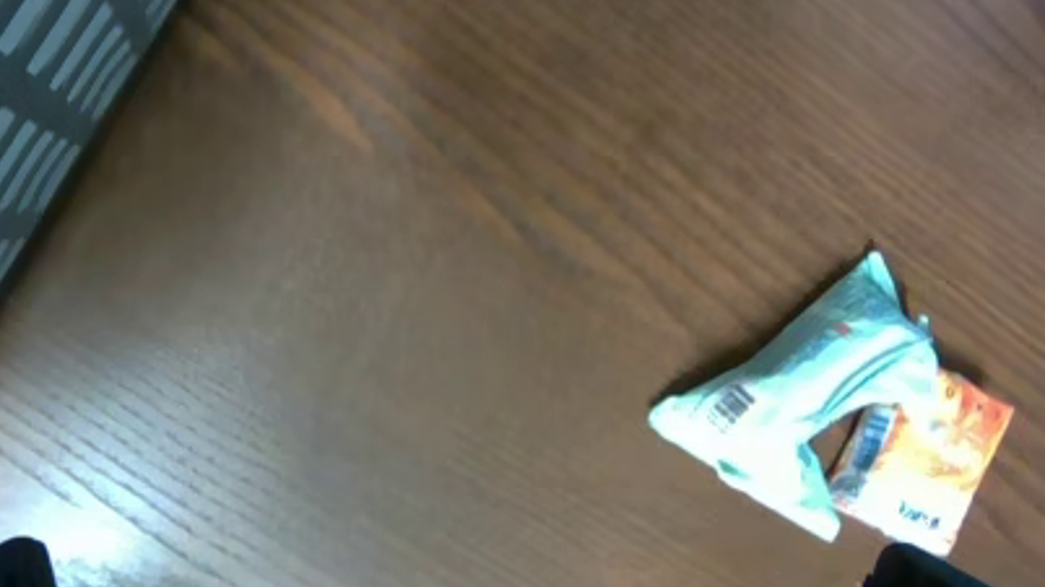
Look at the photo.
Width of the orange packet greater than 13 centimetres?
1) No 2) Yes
1) No
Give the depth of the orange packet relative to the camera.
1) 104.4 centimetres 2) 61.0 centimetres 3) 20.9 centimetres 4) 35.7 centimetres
4) 35.7 centimetres
